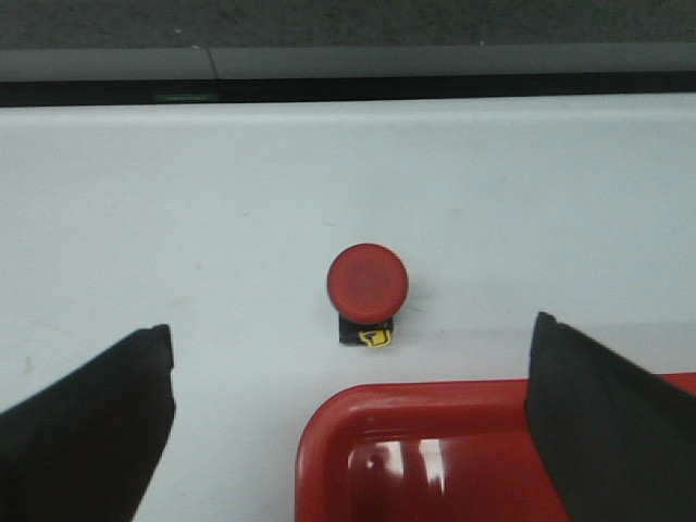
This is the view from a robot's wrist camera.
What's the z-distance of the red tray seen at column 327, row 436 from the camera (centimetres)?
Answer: Looks like 25.4 centimetres.
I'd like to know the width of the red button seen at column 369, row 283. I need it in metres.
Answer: Around 0.036 metres across.
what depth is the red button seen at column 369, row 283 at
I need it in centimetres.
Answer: 23.5 centimetres or so.
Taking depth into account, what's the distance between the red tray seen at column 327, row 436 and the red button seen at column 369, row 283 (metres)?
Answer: Roughly 0.079 metres in a straight line.
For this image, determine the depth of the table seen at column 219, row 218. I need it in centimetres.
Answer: Somewhere near 32.4 centimetres.
